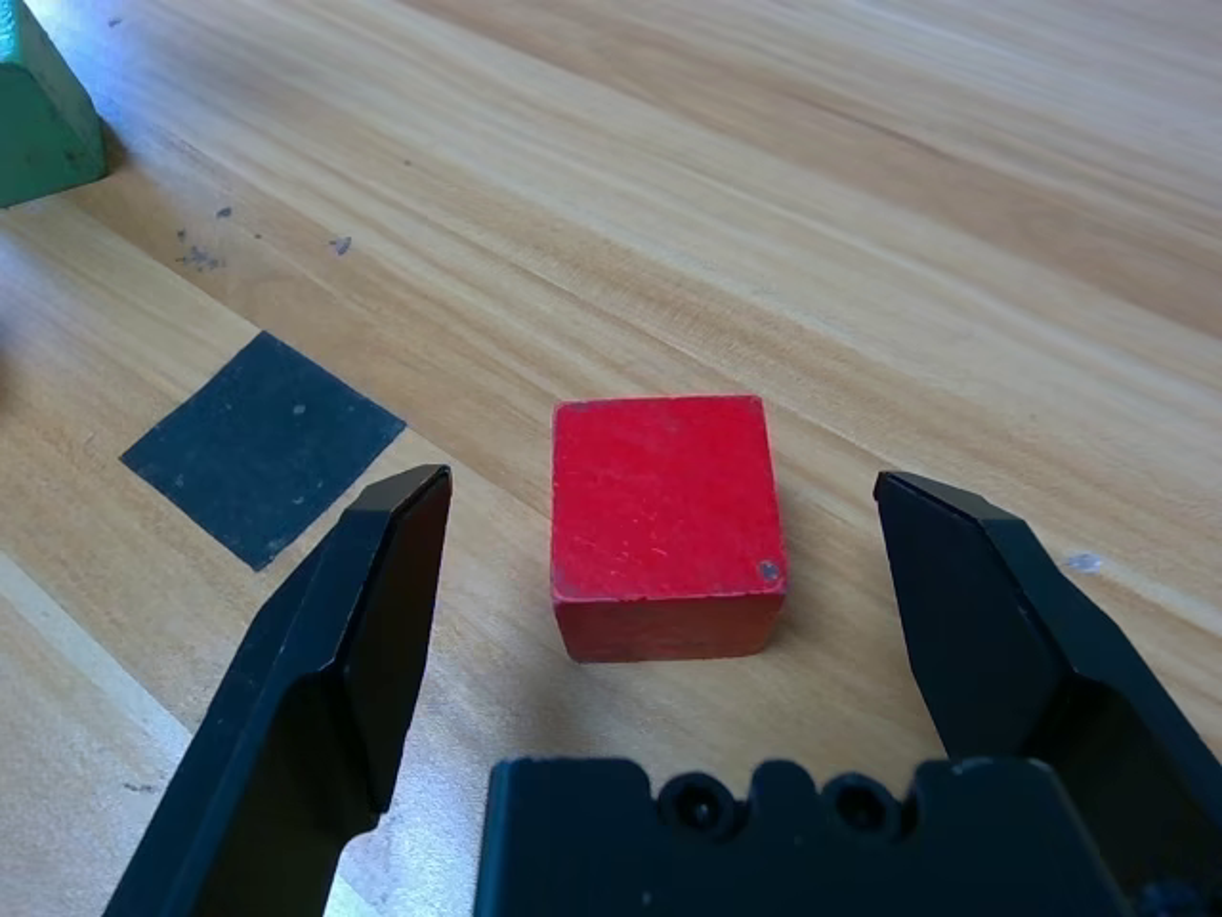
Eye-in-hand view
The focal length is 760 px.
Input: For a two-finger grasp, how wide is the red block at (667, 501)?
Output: ~3.8 cm
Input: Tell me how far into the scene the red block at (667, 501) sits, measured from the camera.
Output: ~12.9 cm
